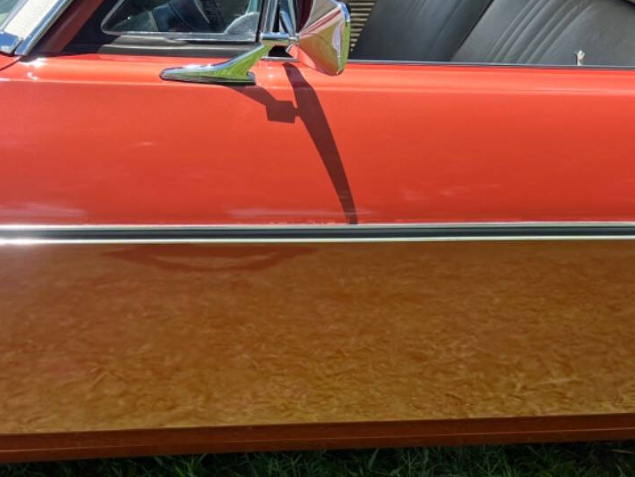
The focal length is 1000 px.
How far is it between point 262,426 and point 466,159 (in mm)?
632

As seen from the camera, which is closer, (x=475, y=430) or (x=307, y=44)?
(x=307, y=44)

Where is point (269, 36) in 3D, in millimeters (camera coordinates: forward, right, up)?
(1651, -81, 335)

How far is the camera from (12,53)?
5.38ft

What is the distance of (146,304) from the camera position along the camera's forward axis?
170 cm

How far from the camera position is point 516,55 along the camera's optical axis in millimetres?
2364

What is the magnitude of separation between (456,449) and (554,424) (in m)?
0.42

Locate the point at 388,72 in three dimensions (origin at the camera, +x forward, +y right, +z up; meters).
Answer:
(1.76, 0.12, 0.29)

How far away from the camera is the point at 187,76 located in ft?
5.41

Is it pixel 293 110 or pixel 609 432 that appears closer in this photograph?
pixel 293 110

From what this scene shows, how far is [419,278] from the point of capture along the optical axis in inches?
69.6

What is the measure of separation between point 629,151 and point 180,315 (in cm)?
83

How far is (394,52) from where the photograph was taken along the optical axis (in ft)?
9.24

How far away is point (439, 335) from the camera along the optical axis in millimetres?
1825

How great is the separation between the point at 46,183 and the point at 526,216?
2.67 ft

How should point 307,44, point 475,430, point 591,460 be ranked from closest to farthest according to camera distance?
point 307,44 < point 475,430 < point 591,460

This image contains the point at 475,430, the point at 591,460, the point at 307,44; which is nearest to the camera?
the point at 307,44

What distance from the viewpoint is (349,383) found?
185 centimetres

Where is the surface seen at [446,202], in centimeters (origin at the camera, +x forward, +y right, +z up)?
(172, 22, 6)

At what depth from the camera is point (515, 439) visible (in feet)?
6.75

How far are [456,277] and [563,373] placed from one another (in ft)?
1.02

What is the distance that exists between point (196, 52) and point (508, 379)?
834 mm

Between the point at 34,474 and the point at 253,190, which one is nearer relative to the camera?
the point at 253,190
